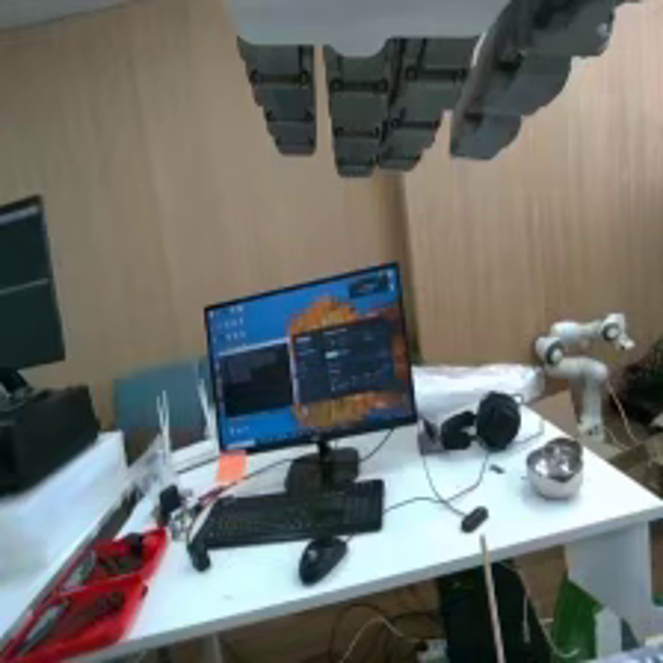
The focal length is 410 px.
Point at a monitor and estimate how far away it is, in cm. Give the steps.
Pixel: (318, 362)
Edge pixels: (213, 388), (410, 366)
Size in the image = √((410 − 213)² + (388 − 366)²) = 198 px
Physical size ≈ 53.7 cm
Depth = focal length × physical size ÷ size in the image = 410 × 53.7 ÷ 198 = 111.2 cm
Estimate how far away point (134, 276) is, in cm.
253.9
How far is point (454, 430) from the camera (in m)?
1.070
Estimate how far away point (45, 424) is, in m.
1.079
